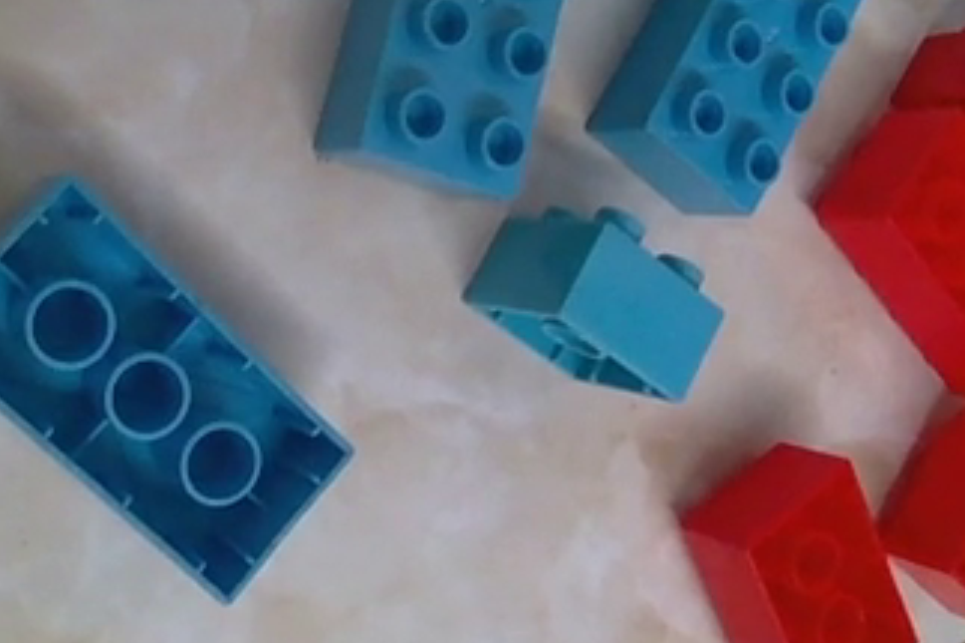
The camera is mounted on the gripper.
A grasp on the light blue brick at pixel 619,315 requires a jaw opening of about 4.4 cm.
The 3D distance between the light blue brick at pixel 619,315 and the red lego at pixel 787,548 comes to 7.1 cm.
